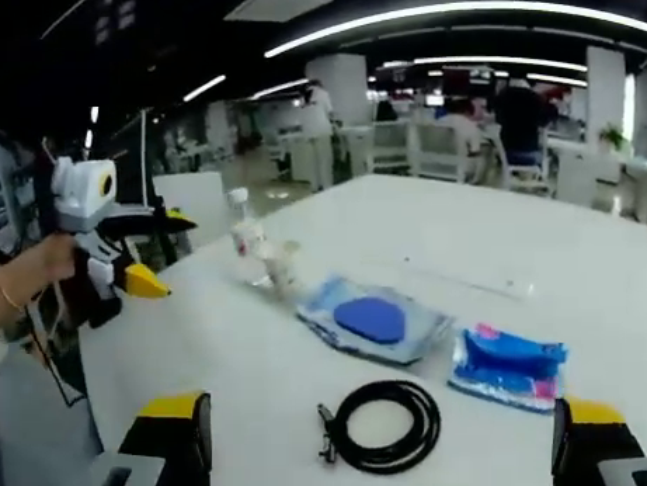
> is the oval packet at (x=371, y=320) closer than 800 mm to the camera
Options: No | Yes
Yes
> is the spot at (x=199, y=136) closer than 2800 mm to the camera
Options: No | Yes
No
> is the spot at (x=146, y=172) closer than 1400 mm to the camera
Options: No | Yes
Yes
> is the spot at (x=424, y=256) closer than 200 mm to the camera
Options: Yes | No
No
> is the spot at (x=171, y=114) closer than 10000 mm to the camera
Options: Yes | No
Yes
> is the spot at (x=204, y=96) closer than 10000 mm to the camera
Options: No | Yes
Yes
